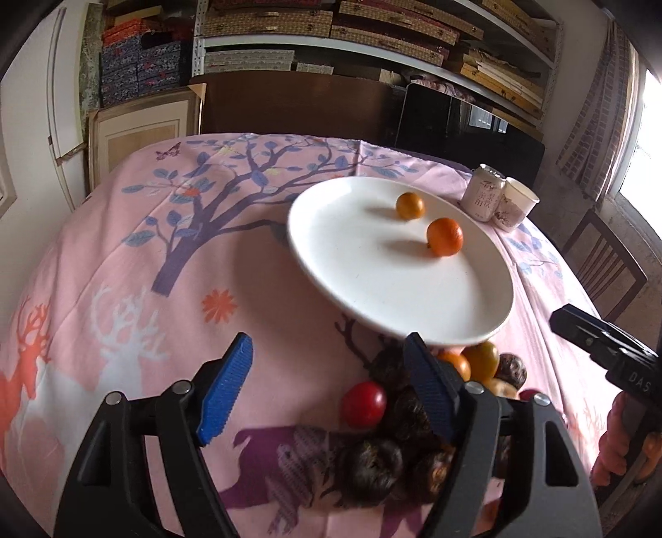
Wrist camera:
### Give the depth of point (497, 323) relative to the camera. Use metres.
0.187 m

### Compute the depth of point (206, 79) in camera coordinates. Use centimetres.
76.4 cm

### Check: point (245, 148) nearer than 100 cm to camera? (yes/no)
yes

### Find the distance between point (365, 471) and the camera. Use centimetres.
11.2 cm

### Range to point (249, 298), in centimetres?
20.8 cm

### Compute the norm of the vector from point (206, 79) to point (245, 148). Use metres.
0.773 m

